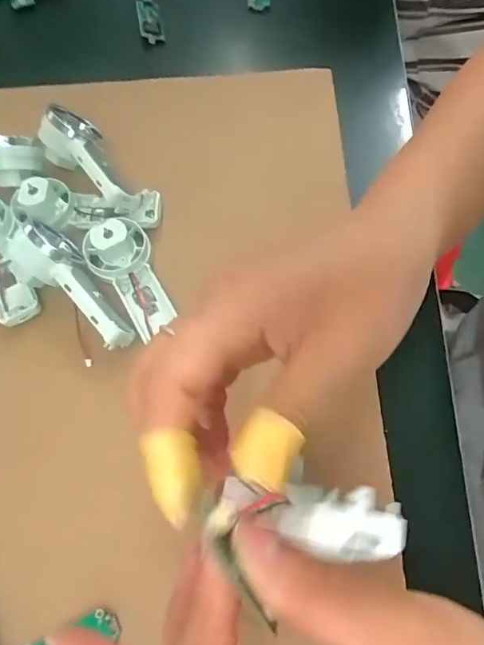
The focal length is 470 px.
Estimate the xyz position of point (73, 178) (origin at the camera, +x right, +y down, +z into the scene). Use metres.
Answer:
(-0.117, -0.100, 0.328)

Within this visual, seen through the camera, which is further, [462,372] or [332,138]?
[332,138]

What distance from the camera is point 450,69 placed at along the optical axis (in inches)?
23.07

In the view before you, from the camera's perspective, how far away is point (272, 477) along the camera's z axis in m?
0.136

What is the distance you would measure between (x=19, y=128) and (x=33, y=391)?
0.218 metres

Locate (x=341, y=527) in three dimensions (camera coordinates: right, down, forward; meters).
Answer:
(0.025, 0.051, 0.116)

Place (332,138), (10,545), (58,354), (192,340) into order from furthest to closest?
1. (332,138)
2. (58,354)
3. (10,545)
4. (192,340)

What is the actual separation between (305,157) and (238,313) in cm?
24.0

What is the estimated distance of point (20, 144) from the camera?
0.993ft

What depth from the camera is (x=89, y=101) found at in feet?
1.205

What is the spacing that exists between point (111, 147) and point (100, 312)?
0.167 meters

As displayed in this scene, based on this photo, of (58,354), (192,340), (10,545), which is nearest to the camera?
(192,340)

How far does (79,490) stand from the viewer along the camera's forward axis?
25.6 cm

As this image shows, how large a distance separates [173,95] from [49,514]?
304 millimetres

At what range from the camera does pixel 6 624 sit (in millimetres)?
220

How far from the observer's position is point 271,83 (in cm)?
35.8

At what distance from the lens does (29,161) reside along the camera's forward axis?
307 millimetres

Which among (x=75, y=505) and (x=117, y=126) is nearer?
(x=75, y=505)

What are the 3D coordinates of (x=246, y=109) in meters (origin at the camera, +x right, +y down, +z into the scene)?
(0.003, -0.160, 0.354)

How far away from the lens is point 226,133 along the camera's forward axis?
0.355 m

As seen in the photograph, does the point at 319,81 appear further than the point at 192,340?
Yes

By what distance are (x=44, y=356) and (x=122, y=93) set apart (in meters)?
0.217

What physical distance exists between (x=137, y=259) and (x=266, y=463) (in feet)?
0.597
